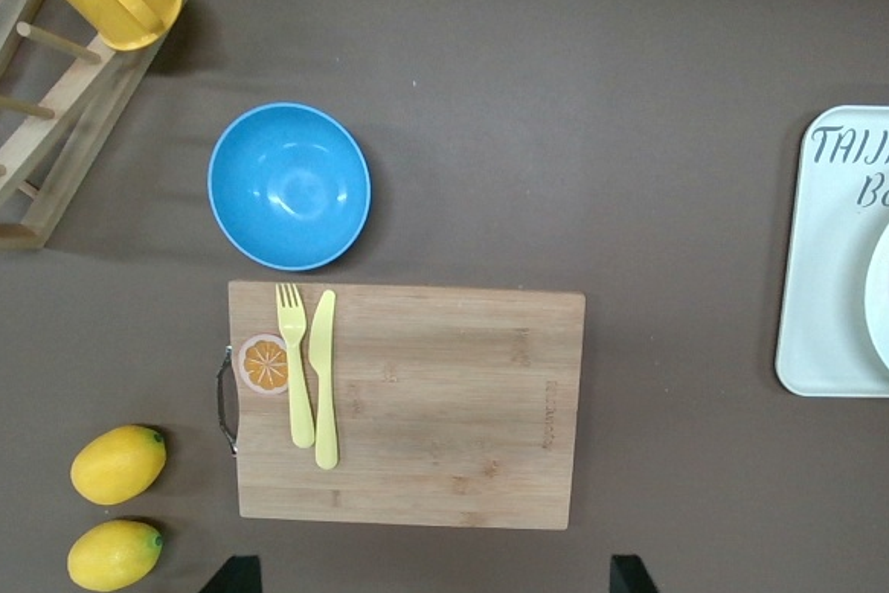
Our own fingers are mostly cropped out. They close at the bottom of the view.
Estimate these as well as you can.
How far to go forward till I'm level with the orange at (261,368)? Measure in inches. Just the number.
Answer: 15.4
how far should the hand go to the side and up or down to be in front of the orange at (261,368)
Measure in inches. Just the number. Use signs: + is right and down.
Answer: (-7.5, -0.2)
